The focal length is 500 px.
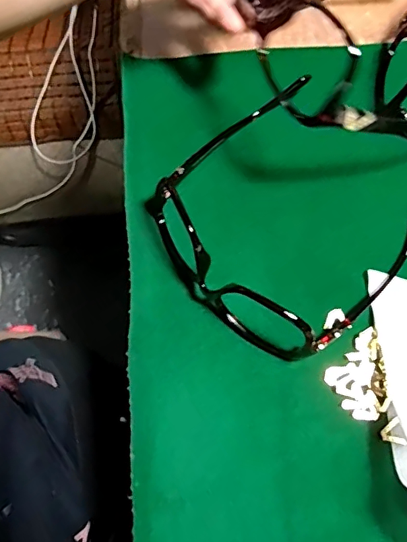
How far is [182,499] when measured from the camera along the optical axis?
0.287 m

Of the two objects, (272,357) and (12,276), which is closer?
(272,357)

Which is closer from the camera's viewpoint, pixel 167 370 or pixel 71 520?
pixel 167 370

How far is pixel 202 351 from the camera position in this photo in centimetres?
31.1

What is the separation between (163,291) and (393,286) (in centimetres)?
14.4

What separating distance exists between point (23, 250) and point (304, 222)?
3.087ft

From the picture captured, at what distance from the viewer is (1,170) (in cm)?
96.2

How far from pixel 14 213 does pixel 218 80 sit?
76.6cm

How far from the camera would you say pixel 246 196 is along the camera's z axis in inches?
13.39

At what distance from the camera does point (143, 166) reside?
1.118 feet

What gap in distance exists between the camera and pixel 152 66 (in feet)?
1.196

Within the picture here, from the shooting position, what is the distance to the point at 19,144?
922 millimetres

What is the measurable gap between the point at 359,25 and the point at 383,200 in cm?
14.8

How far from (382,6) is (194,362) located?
307 mm

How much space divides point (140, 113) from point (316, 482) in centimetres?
26.2

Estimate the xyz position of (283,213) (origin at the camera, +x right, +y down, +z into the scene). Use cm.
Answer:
(5.5, -4.0, 33.6)

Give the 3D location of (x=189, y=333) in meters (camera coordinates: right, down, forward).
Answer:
(-0.007, 0.038, 0.315)

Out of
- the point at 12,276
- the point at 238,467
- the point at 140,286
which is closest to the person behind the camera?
the point at 238,467

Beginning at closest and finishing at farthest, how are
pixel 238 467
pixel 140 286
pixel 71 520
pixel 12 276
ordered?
1. pixel 238 467
2. pixel 140 286
3. pixel 71 520
4. pixel 12 276

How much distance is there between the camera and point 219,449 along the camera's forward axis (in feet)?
0.961

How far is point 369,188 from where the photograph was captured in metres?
0.336

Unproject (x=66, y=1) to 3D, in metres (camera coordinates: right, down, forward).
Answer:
(-0.071, -0.143, 0.267)

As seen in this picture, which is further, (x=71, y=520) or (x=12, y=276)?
(x=12, y=276)
